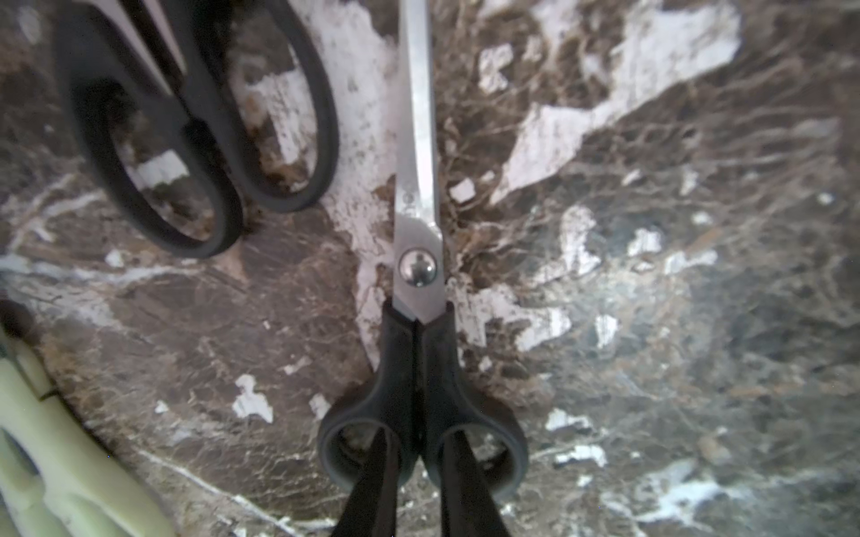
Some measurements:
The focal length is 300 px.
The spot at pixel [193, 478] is 0.000 m above the table.
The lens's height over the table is 0.070 m.
